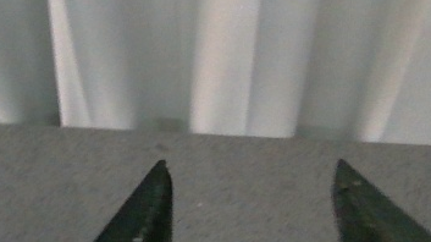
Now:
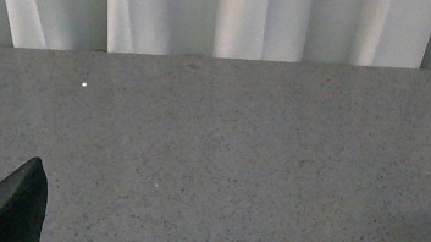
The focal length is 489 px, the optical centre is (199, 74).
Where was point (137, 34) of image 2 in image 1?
[94, 107]
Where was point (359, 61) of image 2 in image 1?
[365, 138]
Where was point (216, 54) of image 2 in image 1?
[191, 129]
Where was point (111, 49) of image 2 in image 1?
[66, 123]
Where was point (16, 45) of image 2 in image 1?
out of view
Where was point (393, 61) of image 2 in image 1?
[407, 139]
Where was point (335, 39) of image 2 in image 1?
[335, 110]
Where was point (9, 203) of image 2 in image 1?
on the gripper
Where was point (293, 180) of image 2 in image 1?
out of view
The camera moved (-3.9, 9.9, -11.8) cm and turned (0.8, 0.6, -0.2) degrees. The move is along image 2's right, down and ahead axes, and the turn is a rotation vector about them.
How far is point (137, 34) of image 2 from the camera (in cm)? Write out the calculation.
Same point in image 1: (94, 107)
Lens distortion: small
With the camera's turn undone = (94, 107) rotated by (-0.8, -0.6, 0.2) degrees = (88, 114)
Parallax in y = 114 − 34 = 80 px
Pixels from centre = 114 − 74 = 40 px
Depth = (focal length × move down − pixels from centre × move ahead) / parallax = (489 × 9.9 − 40 × (-11.8)) / 80 = (4841.1 − (-472)) / 80 = 5313.1 / 80 = 66.4 cm
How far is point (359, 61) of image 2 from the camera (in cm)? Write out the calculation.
Same point in image 1: (365, 138)
Lens distortion: small
With the camera's turn undone = (365, 138) rotated by (-0.8, -0.6, 0.2) degrees = (359, 145)
Parallax in y = 145 − 61 = 84 px
Pixels from centre = 145 − 74 = 71 px
Depth = (focal length × move down − pixels from centre × move ahead) / parallax = (489 × 9.9 − 71 × (-11.8)) / 84 = (4841.1 − (-837.8)) / 84 = 5678.9 / 84 = 67.6 cm
